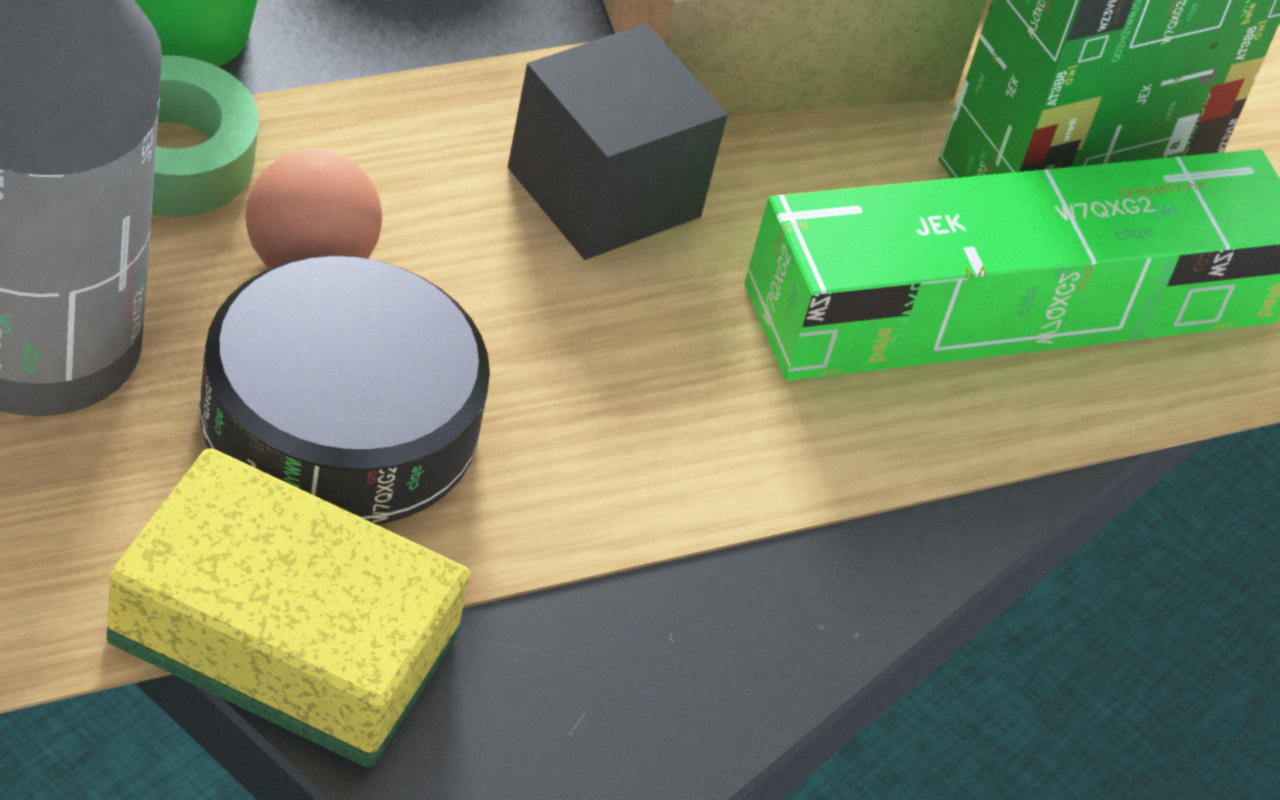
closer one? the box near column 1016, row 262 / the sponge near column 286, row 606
The sponge.
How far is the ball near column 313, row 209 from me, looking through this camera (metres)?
0.929 metres.
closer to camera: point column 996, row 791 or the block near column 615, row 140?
The block near column 615, row 140.
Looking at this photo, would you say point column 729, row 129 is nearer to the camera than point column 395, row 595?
No.
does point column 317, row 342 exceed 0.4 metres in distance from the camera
Yes.
